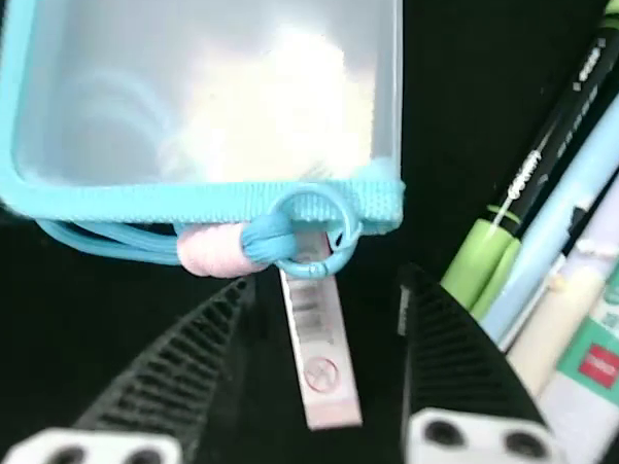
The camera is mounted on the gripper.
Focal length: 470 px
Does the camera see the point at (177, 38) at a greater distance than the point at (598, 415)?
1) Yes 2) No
1
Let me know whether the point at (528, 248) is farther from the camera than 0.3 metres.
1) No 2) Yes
1
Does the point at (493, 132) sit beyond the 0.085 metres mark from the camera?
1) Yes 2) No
1
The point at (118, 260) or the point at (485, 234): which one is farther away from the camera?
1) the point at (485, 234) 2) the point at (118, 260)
2
